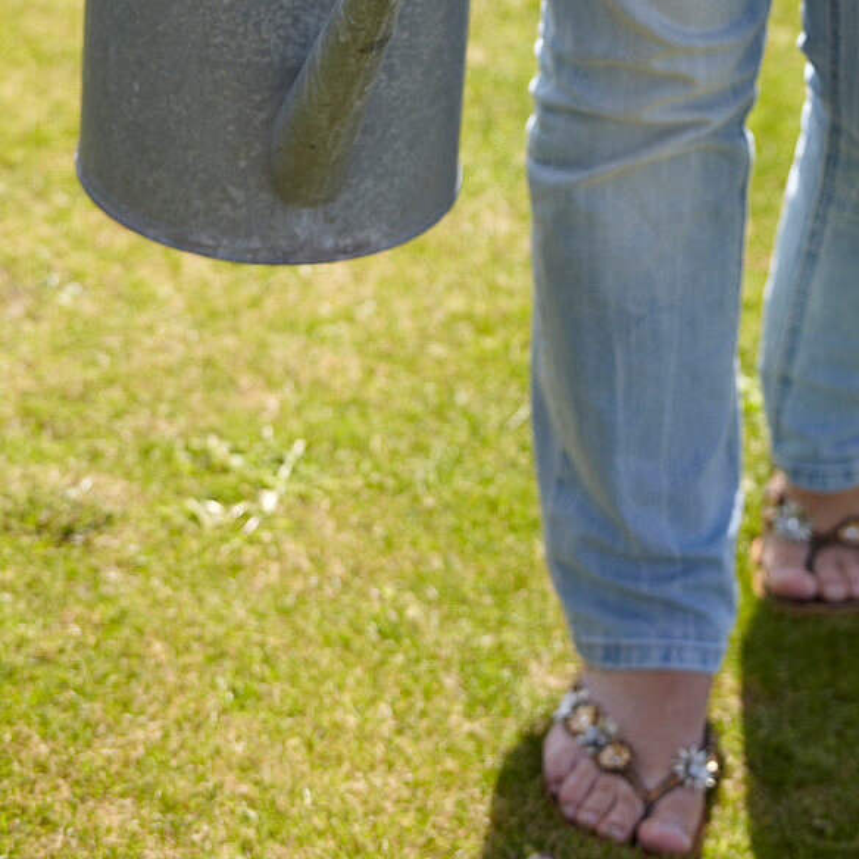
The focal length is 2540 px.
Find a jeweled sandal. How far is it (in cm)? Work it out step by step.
Pixel: (624, 756)
Edges: (556, 708), (706, 796)
Apparent span = sqrt((706 - 556)^2 + (796 - 708)^2) = 174 px
True span: about 10.6 cm
Depth = focal length * true span / apparent span = 2540 * 10.6 / 174 = 154.7 cm
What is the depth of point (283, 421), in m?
1.776
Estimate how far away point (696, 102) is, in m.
1.416
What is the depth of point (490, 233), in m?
2.010
